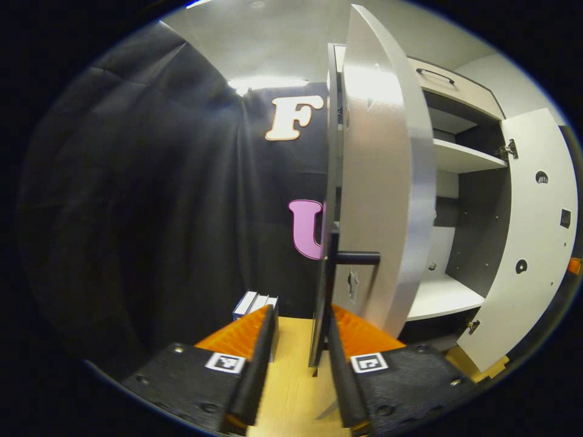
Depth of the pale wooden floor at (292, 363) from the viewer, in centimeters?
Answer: It's about 19.3 centimeters away.
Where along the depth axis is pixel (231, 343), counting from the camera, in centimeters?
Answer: Roughly 7.2 centimeters.
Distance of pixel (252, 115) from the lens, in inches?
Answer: Close to 12.6 inches.
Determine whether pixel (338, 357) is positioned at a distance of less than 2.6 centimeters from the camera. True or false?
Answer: False
